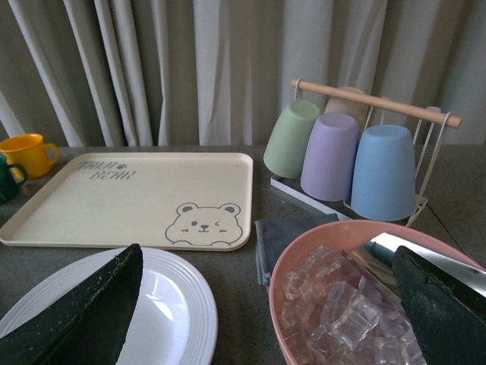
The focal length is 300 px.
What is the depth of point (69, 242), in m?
0.433
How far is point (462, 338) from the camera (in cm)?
7.2
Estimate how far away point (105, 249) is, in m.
0.427
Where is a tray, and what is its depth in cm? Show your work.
Location: (186, 201)
Edges: (33, 197), (250, 202)
Size in the image = √((250 - 33)² + (202 - 197)²) = 217 px
Actual size ≈ 38.1 cm
Distance = focal length × actual size / size in the image = 300 × 38.1 / 217 = 52.7 cm
